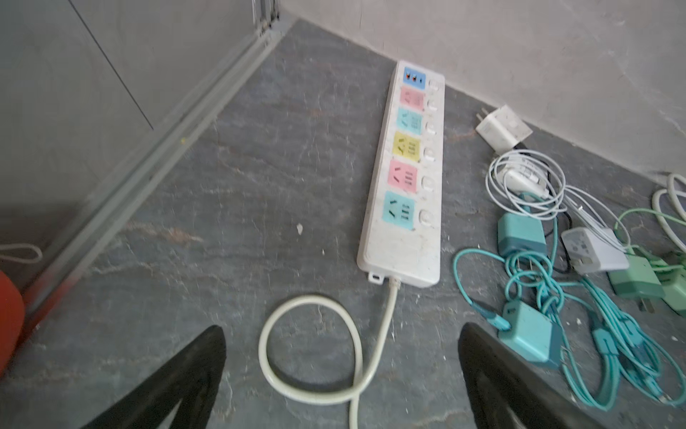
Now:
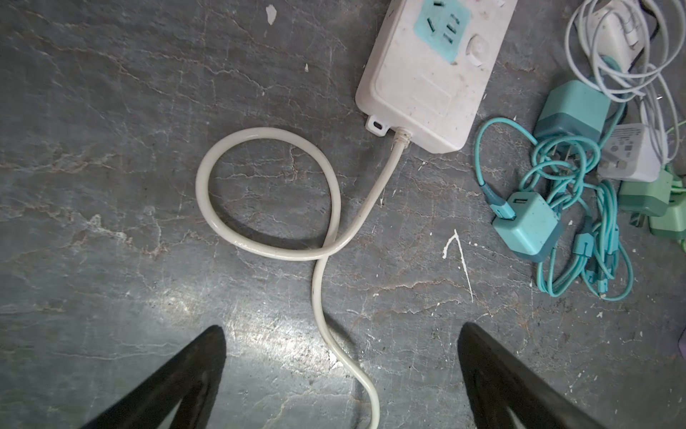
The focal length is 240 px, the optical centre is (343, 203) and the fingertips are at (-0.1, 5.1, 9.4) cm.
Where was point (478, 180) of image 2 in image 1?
[467, 300]
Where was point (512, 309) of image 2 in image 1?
out of view
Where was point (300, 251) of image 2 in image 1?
[335, 392]
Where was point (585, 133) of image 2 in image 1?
[533, 247]
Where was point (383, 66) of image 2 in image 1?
[368, 243]
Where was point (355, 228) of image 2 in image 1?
[375, 363]
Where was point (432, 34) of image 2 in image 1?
[394, 217]
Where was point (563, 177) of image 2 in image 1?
[539, 283]
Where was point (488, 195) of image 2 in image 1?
[480, 311]
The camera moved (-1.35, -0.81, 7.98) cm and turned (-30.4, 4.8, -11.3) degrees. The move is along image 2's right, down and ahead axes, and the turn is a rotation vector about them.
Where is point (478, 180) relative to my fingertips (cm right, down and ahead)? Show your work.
In image 1: (467, 300)
Lens distortion: small
Corrected for the turn = (467, 300) rotated by (30.4, -4.8, 11.3) degrees = (427, 185)
Parallax in x = 427 - 478 = -51 px
Pixels from centre = 427 - 343 = 84 px
Depth = (focal length * move right - pixels from centre * move ahead) / parallax = (240 * (-1.35) - 84 * 7.98) / (-51) = (-324 - 670.32) / (-51) = -994.32 / (-51) = 19.5 cm
Right of the camera ≈ 11.0 cm
Down from the camera ≈ -1.7 cm
From the fingertips = (right, down, depth) - fingertips = (11.0, -1.7, 19.5) - (-0.1, 5.1, 9.4) = (11.1, -6.8, 10.1) cm
Would the fingertips close on that exact spot? no
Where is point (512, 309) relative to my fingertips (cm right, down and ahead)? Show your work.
In image 1: out of view, so can't triangulate
Depth by eye ≈ 24.1 cm
Right of the camera ≈ 17.0 cm
Down from the camera ≈ 10.0 cm
From the fingertips = (right, down, depth) - fingertips = (17.0, 10.0, 24.1) - (-0.1, 5.1, 9.4) = (17.1, 4.9, 14.7) cm
Would the fingertips close on that exact spot? no
